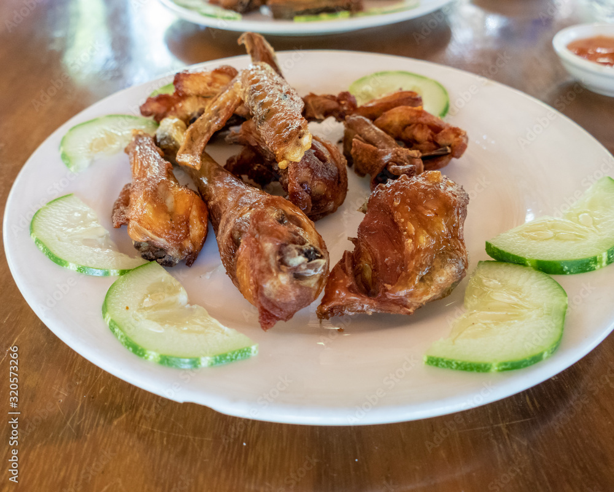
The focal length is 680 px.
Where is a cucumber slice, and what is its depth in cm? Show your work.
Pixel: (169, 323)
Edge pixels: (108, 291), (246, 357)
Apparent size = sqrt((246 - 108)^2 + (357 - 291)^2) = 153 px
Real size: about 6.0 cm
Distance = focal length * real size / apparent size = 680 * 6.0 / 153 = 26.7 cm
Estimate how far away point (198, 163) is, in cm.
34.0
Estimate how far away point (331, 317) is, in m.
0.29
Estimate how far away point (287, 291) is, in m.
0.26
